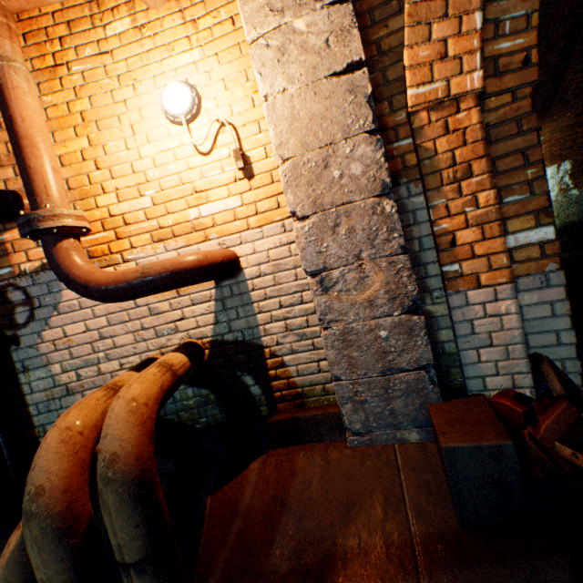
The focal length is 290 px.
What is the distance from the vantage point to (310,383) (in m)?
2.27

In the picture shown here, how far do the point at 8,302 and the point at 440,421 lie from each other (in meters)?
3.20

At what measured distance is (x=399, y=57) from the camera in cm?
184

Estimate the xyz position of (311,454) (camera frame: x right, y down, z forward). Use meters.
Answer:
(0.14, 1.17, 2.10)

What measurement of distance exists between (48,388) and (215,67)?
2.79m

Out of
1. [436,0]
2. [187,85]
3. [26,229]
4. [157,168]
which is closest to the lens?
[436,0]

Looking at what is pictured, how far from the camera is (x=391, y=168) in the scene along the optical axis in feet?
6.37

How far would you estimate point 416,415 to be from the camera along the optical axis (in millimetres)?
1927

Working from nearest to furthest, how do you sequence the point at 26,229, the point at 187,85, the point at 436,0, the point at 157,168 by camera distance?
1. the point at 436,0
2. the point at 26,229
3. the point at 187,85
4. the point at 157,168

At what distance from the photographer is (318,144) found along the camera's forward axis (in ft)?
6.08

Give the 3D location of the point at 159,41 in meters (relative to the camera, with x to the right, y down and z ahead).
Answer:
(-0.97, -1.84, 2.15)

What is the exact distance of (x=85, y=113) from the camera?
7.30 feet

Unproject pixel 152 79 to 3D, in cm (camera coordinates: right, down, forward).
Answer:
(-104, -159, 218)

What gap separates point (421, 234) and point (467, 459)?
4.32 feet

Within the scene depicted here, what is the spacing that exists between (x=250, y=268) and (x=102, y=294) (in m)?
1.00

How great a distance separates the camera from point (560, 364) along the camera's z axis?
6.01ft

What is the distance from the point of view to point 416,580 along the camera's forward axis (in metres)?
1.41

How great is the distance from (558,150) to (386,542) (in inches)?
648

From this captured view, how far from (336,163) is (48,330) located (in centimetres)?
253

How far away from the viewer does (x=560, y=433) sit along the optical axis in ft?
5.60

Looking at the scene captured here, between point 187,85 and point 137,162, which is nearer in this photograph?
point 187,85

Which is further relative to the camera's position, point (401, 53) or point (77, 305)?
point (77, 305)

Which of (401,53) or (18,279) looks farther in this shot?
(18,279)
